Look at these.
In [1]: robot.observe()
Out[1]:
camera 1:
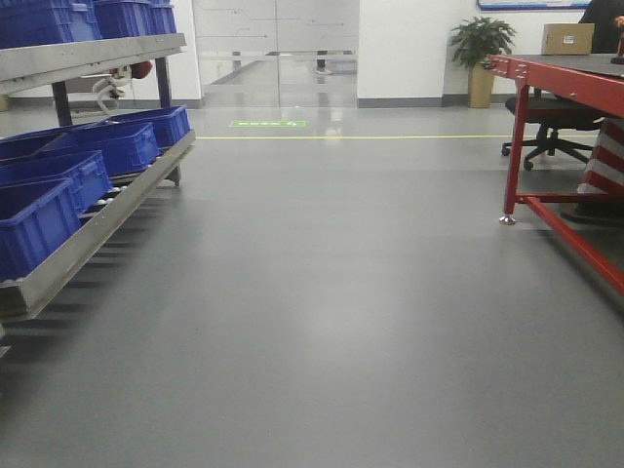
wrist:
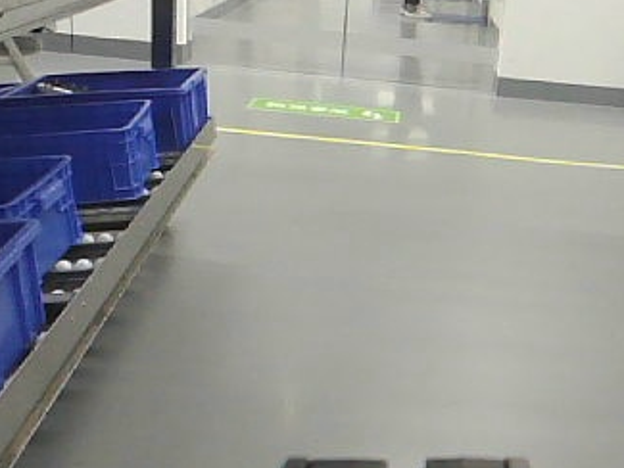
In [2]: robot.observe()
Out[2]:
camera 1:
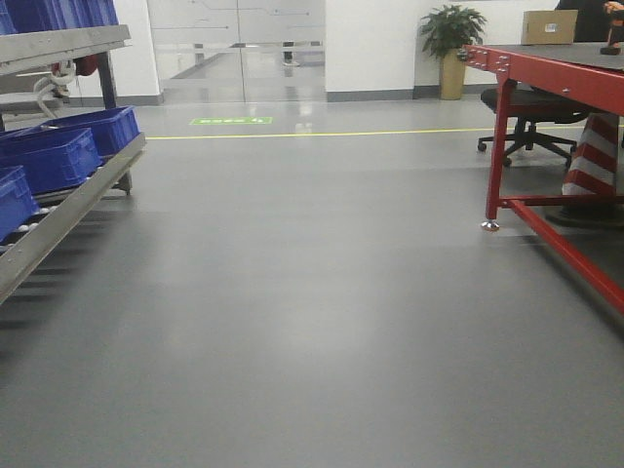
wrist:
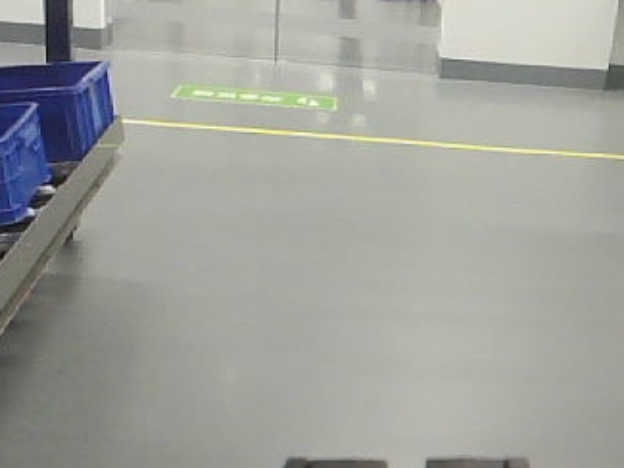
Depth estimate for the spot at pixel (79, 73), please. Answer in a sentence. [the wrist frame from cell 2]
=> The camera is 8.1 feet from the spot at pixel (79, 73).
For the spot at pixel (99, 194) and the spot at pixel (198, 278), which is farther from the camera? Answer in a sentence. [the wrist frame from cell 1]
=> It's the spot at pixel (198, 278).
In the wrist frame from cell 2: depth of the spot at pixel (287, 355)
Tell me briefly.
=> Depth: 7.0 feet.
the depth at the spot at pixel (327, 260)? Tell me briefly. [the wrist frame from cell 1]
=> Looks like 9.3 feet.
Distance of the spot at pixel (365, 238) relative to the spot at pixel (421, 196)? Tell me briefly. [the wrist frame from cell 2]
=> About 1.6 feet apart.
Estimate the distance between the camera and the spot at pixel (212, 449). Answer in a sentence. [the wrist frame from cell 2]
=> That's 5.8 feet.
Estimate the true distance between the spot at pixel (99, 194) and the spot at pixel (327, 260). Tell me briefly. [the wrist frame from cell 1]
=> Roughly 2.9 feet.
